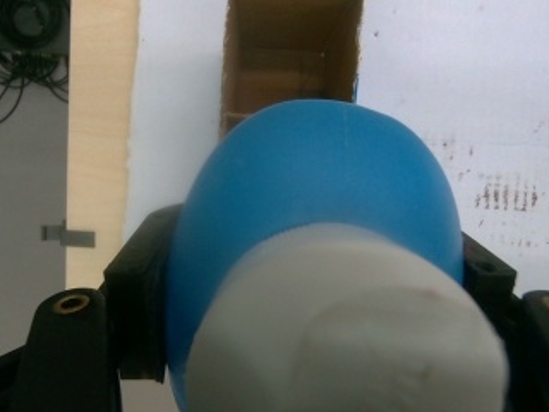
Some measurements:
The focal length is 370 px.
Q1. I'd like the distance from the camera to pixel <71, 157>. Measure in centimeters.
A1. 46.2 cm.

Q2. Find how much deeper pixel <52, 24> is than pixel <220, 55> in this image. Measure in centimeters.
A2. 59.5 cm.

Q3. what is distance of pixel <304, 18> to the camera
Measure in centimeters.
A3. 33.9 cm.

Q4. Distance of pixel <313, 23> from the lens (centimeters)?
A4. 35.0 cm.

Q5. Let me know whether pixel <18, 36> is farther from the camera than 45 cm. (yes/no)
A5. Yes.

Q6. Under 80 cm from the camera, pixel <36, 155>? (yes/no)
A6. No.

